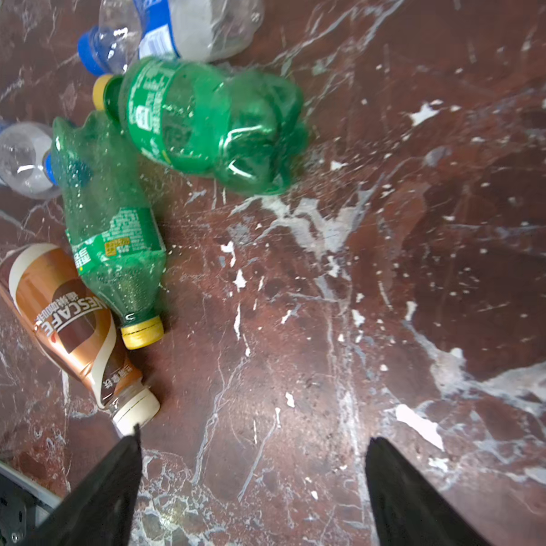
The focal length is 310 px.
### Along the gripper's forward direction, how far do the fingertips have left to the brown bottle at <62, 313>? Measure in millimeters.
Approximately 134 millimeters.

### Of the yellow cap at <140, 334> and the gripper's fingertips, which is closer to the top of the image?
The yellow cap at <140, 334> is nearer the top of the image than the gripper's fingertips.

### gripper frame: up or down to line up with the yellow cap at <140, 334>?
Go down.

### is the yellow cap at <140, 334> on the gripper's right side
no

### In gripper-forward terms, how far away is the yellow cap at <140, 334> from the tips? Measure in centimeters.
12.4 centimeters along the approach axis.

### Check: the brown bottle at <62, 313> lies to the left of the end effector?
yes

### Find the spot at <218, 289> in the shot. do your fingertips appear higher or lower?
The fingertips are lower in the shot.

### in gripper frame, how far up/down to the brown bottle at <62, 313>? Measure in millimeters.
Move 40 millimeters down.

